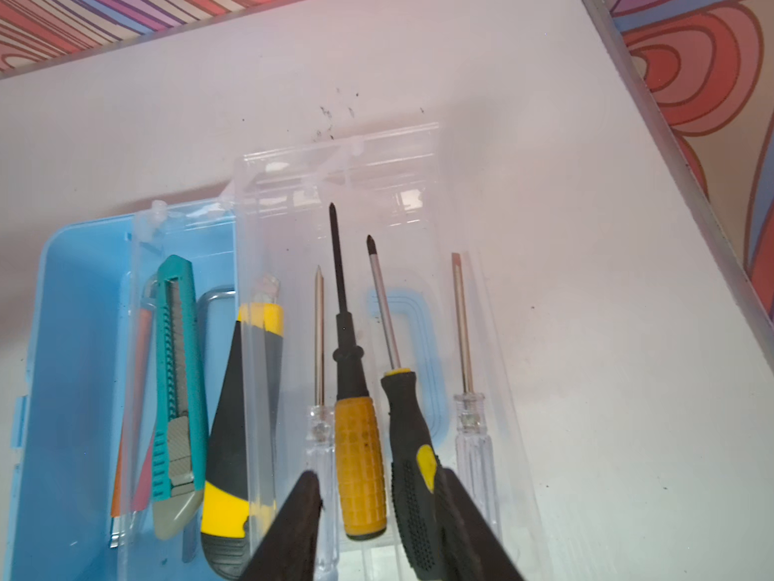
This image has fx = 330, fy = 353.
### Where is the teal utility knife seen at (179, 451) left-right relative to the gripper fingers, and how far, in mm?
109 mm left

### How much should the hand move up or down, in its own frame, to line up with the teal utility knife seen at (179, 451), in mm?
74 mm down

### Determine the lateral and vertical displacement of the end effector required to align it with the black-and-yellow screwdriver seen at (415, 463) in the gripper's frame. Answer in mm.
20 mm right, then 36 mm down

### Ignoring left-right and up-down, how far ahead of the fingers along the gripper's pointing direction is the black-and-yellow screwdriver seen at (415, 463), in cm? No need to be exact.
Roughly 4 cm

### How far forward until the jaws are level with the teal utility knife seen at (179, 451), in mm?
Roughly 75 mm

